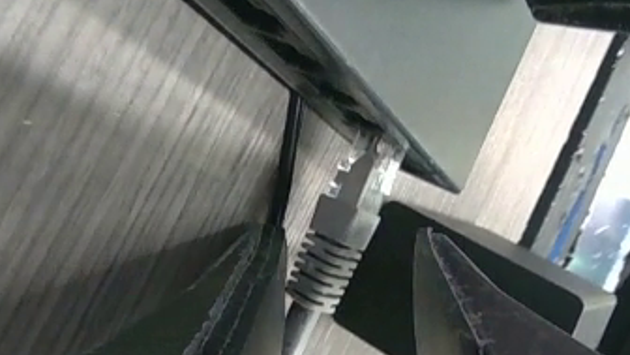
Input: Relative to the gripper, how far over to the left or right is the grey plug near (334, 224)?
Output: 0.002 m to the left
